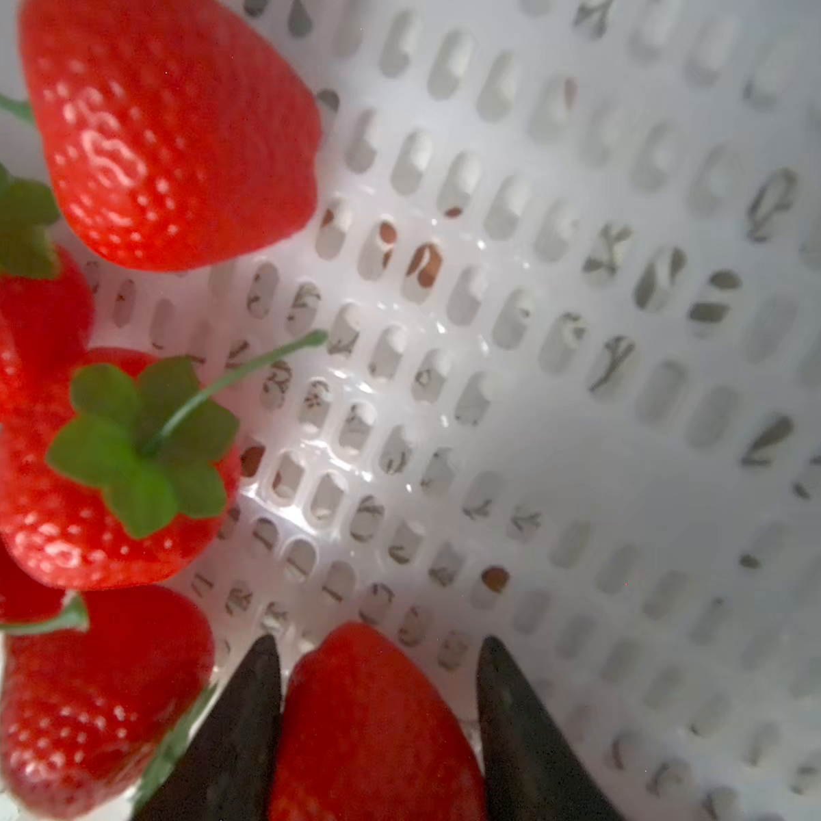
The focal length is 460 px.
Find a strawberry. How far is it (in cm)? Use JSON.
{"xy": [178, 126], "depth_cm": 6.1}
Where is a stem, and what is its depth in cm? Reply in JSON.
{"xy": [315, 337], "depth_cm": 9.5}
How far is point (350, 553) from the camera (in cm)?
10.4
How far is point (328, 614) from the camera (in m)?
0.108
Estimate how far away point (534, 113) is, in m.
0.081
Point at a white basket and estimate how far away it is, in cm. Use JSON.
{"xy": [689, 451], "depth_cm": 8.4}
